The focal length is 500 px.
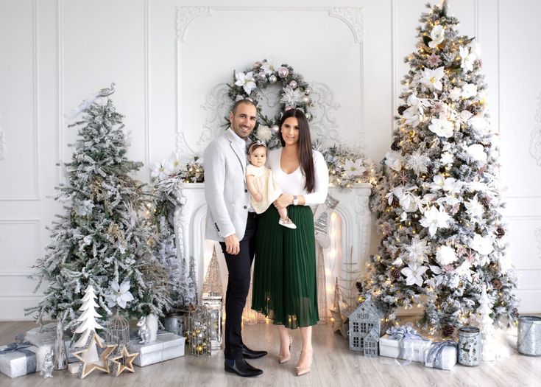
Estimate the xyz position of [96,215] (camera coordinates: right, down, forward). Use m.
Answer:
(-1.24, 0.16, 3.59)

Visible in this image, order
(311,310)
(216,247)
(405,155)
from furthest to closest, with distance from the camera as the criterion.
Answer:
(216,247) → (405,155) → (311,310)

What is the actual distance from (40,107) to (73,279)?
2.05 m

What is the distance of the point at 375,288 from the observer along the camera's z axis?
399cm

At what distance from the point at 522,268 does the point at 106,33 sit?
455 cm

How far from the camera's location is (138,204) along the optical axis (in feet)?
12.3

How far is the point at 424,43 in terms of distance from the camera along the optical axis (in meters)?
4.02

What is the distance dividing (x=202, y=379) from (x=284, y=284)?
31.3 inches

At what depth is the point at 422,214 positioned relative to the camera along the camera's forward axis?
12.8ft

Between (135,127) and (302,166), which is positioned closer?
(302,166)

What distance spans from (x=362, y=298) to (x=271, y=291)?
1.03m

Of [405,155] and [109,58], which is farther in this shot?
[109,58]

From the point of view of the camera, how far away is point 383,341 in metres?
3.63

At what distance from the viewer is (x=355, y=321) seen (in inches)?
146

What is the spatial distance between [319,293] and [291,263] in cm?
132

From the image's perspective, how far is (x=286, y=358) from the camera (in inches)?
138

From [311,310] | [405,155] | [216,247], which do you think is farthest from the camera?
[216,247]

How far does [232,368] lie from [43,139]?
113 inches

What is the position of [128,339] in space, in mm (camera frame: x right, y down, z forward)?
(-1009, 1035, 3564)

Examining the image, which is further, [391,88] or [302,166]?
[391,88]

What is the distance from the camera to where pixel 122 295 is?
11.6 feet

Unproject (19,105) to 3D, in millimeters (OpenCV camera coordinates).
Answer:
(-2356, -822, 4711)

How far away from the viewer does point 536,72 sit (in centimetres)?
482
